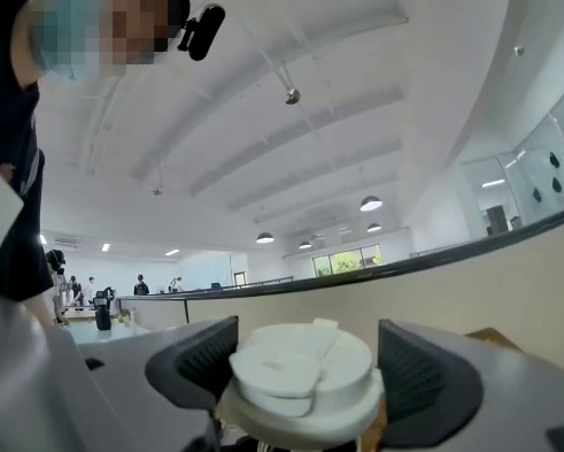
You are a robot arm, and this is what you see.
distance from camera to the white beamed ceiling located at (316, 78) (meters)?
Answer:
around 2.123 m
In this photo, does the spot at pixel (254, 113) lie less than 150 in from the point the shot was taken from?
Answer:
yep
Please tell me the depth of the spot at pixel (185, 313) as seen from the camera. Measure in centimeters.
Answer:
around 85.0 cm
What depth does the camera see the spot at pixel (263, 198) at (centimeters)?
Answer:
around 503.6 cm
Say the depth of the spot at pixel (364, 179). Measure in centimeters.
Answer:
around 460.6 cm
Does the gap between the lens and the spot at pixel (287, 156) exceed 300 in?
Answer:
nope
